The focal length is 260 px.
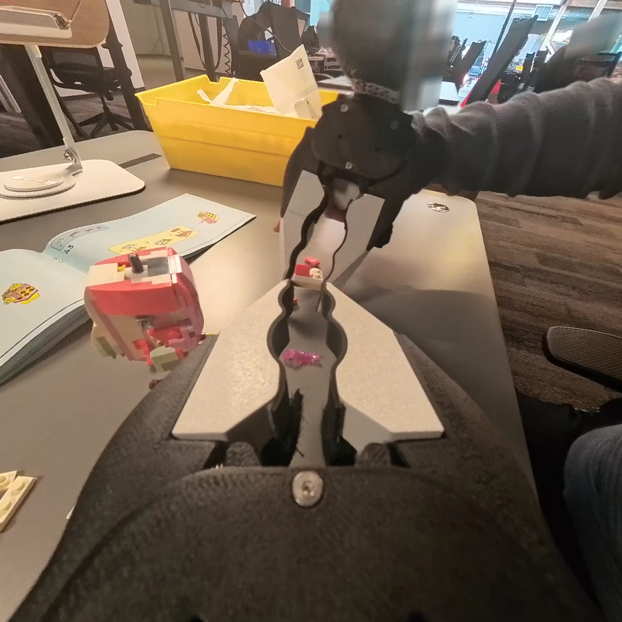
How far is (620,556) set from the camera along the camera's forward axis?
16.0 centimetres

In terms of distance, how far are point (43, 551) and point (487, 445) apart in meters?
0.19

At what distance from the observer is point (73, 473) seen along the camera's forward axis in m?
0.14

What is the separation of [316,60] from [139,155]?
446.6 centimetres

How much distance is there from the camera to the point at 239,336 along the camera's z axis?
94mm

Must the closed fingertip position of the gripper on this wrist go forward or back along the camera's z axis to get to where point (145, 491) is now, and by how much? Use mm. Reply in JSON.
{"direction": "back", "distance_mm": 99}

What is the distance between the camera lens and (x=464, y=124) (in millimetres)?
245

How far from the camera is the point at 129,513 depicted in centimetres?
5.0

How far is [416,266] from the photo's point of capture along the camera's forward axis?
30.9 centimetres

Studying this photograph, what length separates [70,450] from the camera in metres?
0.15

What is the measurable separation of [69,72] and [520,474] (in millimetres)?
3692

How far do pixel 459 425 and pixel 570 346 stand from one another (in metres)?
0.40

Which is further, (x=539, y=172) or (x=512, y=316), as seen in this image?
(x=512, y=316)

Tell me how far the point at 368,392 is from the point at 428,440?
0.060 feet

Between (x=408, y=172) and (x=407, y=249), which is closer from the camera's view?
(x=408, y=172)

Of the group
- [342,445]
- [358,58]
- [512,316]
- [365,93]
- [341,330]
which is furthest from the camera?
[512,316]

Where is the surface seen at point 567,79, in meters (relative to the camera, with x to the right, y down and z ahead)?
(3.067, -2.768, 3.125)

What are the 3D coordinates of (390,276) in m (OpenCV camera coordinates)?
(0.088, -0.038, 0.289)

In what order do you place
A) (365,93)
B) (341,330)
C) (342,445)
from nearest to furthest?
(341,330) < (342,445) < (365,93)

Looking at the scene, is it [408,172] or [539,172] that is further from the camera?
[539,172]

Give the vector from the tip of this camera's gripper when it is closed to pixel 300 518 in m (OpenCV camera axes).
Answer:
(-0.002, 0.052, -0.106)

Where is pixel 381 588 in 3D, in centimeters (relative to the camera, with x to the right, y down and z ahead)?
(1.1, 4.2, 3.9)

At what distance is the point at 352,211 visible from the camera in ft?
0.67

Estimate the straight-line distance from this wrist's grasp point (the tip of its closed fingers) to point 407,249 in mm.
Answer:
226

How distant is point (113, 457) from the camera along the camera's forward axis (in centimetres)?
5.8

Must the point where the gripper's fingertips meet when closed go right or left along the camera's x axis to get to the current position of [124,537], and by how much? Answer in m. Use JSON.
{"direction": "left", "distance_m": 0.032}

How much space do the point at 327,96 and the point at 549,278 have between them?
1699 millimetres
